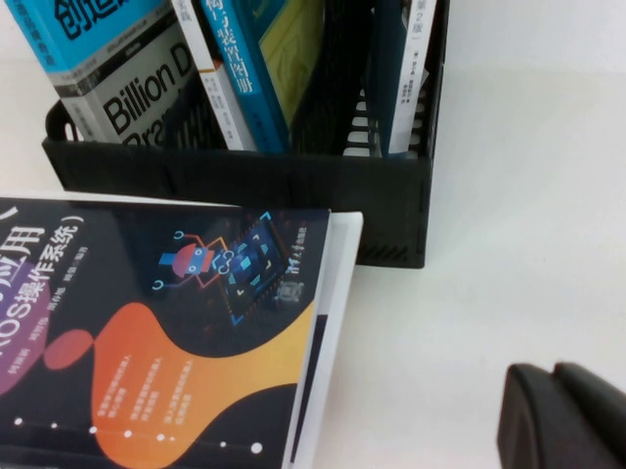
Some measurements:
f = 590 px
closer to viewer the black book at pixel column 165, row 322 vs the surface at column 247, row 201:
black book at pixel column 165, row 322
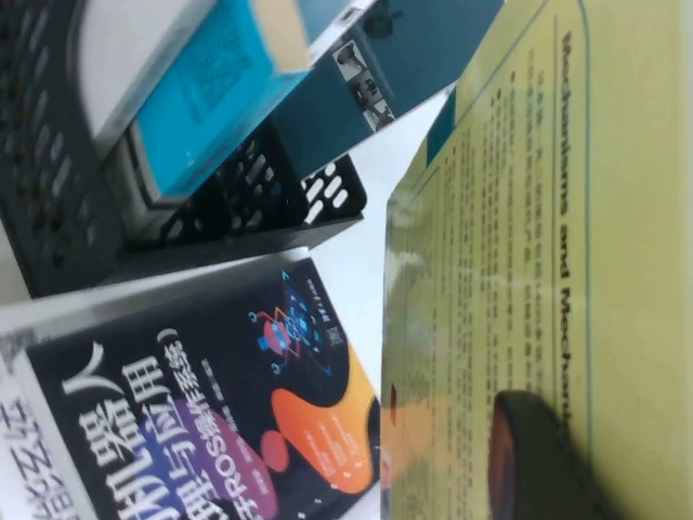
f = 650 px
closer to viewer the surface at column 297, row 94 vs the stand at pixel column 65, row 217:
stand at pixel column 65, row 217
